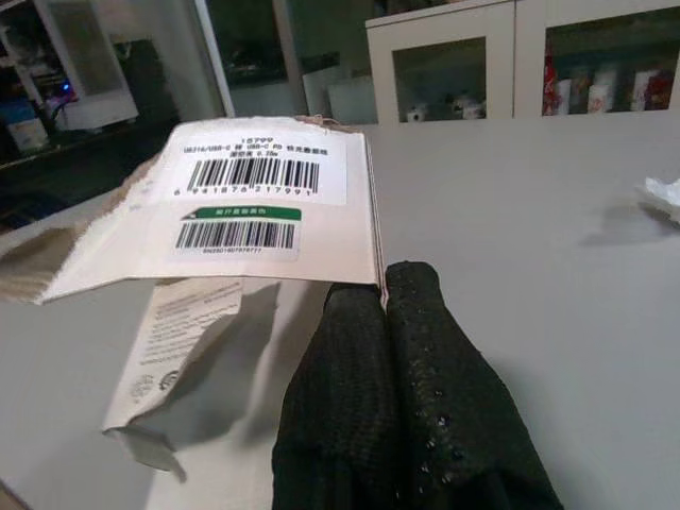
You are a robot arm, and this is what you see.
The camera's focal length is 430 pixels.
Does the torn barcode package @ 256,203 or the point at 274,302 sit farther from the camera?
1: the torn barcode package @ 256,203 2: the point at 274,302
2
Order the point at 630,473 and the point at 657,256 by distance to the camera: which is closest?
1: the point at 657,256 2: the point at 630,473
2
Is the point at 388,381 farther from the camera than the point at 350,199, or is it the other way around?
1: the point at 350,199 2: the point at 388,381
1
